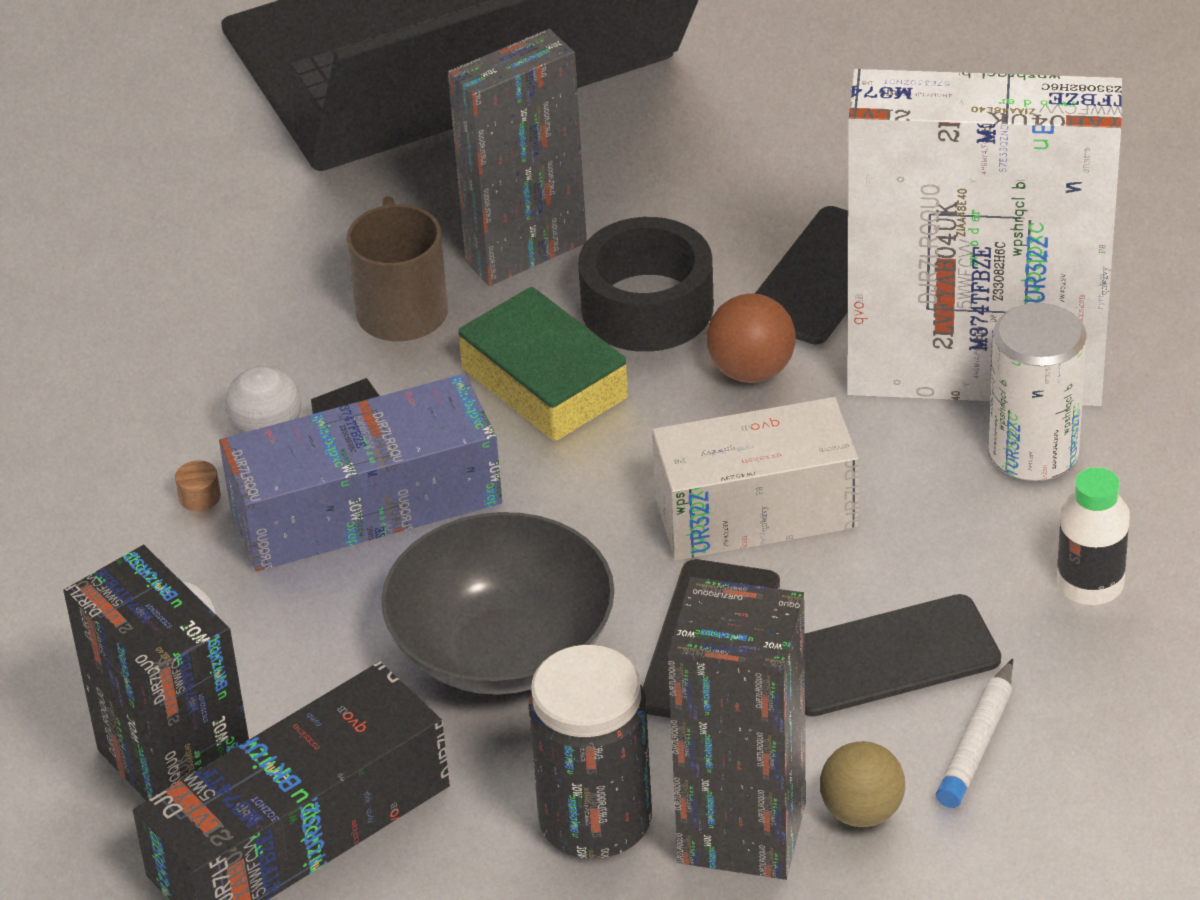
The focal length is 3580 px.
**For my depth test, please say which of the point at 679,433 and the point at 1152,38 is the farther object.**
The point at 1152,38.

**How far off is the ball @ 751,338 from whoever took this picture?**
~2.65 m.

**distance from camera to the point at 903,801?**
~2.39 m.

